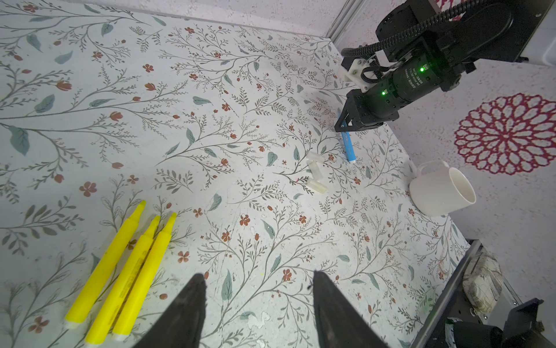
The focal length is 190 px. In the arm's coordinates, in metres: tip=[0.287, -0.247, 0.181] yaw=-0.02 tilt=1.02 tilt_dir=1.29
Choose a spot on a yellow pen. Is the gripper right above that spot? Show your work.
Yellow pen: pixel (78, 313)
Going straight down, the gripper lands at: (209, 284)
Gap right in the image ≈ -0.116 m
Gap up in the image ≈ -0.022 m
Image right, in the arm's axes = (cos(yaw), sin(yaw)) = (cos(-0.02), sin(-0.02)) = (1.000, -0.020)
Image up, in the arm's axes = (-sin(yaw), cos(yaw)) = (0.020, 1.000)
Move = gap right · image right + gap up · image up = -0.116 · (1.000, -0.020) + (-0.022) · (0.020, 1.000) = (-0.116, -0.020) m
Goal = tip + move = (0.287, -0.247) + (-0.116, -0.020) = (0.171, -0.267) m
Length of the move = √((-0.116)² + (-0.020)²) = 0.118 m
Lined up (within 0.02 m)? 0.118 ≥ 0.02, so no
